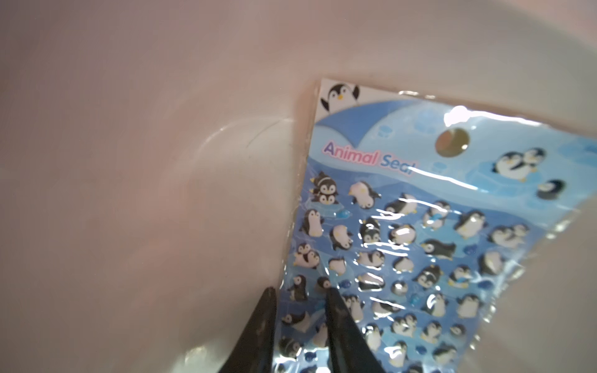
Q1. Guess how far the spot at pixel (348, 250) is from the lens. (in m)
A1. 0.092 meters

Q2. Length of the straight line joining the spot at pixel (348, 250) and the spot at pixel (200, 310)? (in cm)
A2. 6.8 centimeters

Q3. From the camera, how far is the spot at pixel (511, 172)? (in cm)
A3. 8.4 centimeters

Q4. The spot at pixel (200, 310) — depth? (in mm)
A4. 89 millimeters

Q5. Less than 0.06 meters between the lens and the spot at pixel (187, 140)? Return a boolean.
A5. False

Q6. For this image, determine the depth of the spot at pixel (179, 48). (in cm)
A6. 7.7 centimeters

